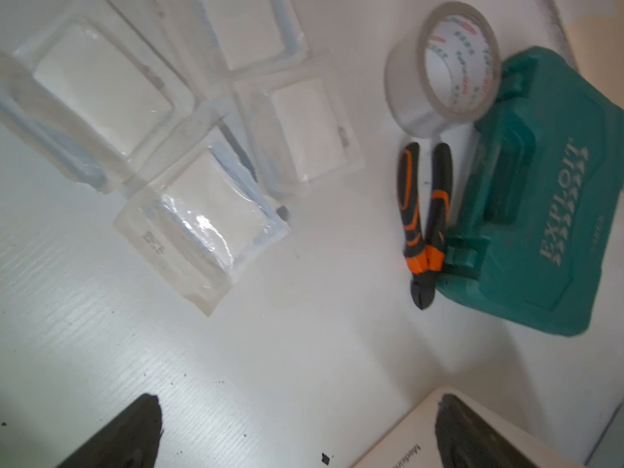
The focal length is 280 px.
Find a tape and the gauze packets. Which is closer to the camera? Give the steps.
Tape: pixel (444, 64), depth: about 29.1 cm
Gauze packets: pixel (211, 213), depth: about 23.2 cm
Compare the depths: 23.2 < 29.1
Answer: gauze packets
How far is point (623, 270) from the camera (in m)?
0.423
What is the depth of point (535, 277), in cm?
28.1
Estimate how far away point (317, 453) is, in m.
0.279
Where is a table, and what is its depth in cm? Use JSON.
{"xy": [290, 339], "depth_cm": 26.1}
